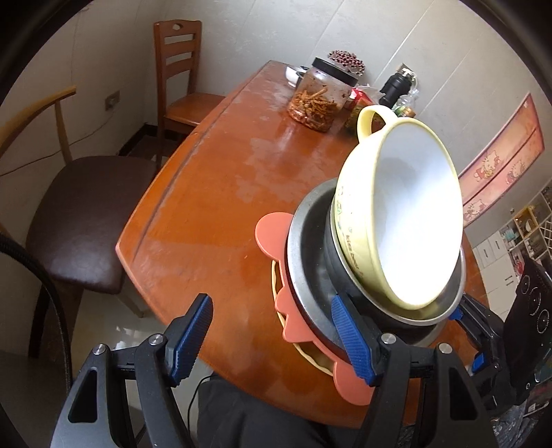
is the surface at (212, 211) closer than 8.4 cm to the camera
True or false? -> False
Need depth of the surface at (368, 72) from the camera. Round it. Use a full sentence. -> The surface at (368, 72) sits 78 cm from the camera.
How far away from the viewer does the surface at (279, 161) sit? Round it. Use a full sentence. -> The surface at (279, 161) is at a depth of 27 cm.
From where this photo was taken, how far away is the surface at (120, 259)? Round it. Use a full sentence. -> From the viewpoint of this photo, the surface at (120, 259) is 13 cm away.
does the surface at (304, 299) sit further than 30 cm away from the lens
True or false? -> False
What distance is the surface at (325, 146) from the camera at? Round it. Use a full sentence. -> The surface at (325, 146) has a depth from the camera of 35 cm.
